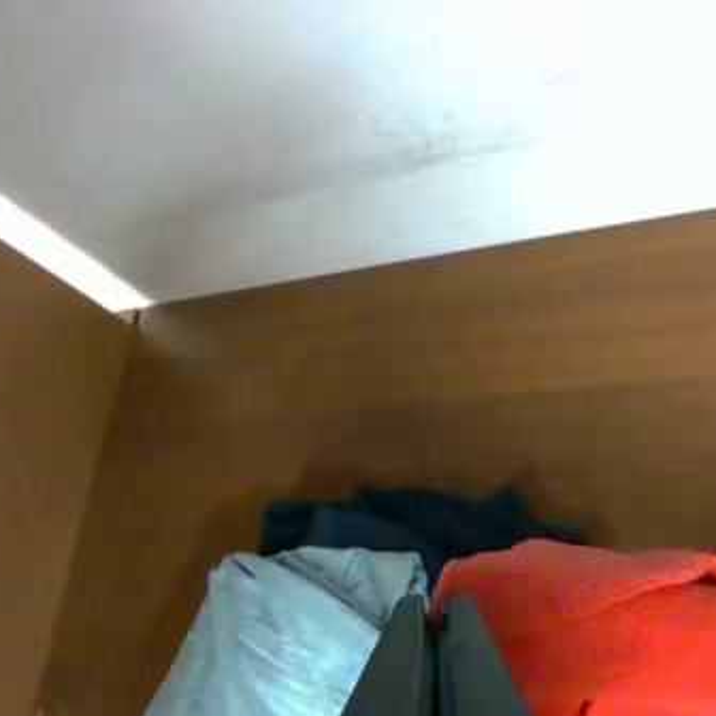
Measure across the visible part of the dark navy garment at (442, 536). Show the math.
Actual size ≈ 24.7 cm
Opposite edges: (263, 534), (582, 539)
Apparent size = √((582 − 263)² + (539 − 534)²) = 319 px
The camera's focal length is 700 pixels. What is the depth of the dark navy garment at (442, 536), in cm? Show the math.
Depth = focal length × actual size ÷ apparent size = 700 × 24.7 ÷ 319 = 54.2 cm
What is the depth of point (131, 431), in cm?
71.6
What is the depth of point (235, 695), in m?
0.434
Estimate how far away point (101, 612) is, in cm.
63.4
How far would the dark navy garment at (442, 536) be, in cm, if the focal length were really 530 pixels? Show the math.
Depth = focal length × actual size ÷ apparent size = 530 × 24.7 ÷ 319 = 41.0 cm
